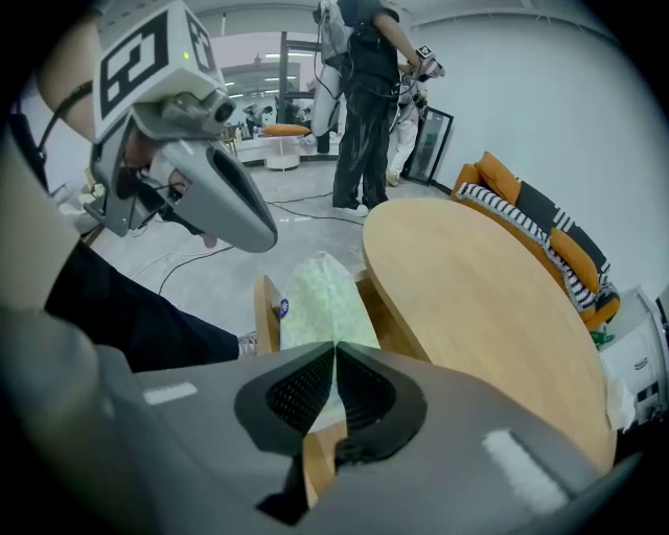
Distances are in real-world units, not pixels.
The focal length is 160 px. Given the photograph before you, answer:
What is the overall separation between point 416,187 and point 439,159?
562 millimetres

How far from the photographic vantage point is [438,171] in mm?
1839

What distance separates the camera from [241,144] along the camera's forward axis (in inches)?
68.24

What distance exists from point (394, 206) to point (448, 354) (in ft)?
0.904

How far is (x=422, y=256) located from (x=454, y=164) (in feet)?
7.809

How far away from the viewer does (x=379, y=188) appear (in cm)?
113.1

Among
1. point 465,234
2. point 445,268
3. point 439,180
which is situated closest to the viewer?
point 445,268

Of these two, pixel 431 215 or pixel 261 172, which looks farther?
pixel 261 172

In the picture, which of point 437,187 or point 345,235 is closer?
point 345,235

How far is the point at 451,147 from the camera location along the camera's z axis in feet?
5.006

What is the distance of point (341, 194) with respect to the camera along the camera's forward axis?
1.092 m

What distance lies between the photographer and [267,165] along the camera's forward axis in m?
1.827

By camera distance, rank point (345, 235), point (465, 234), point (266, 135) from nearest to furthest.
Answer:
point (465, 234) < point (345, 235) < point (266, 135)

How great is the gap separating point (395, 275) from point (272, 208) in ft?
3.914

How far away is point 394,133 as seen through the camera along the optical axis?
1567 mm

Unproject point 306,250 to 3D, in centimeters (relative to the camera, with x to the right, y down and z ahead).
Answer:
(-16.2, -7.8, 83.9)

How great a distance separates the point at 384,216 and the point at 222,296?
72.6 centimetres

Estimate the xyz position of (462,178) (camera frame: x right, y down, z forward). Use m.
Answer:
(1.142, -0.790, 1.110)

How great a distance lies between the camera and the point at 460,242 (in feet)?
0.791

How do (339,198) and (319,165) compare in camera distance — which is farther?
(319,165)

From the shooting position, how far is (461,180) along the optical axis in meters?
1.122

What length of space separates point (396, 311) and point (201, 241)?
3.814 ft

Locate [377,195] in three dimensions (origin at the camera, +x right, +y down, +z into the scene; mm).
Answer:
(320, -541, 1165)
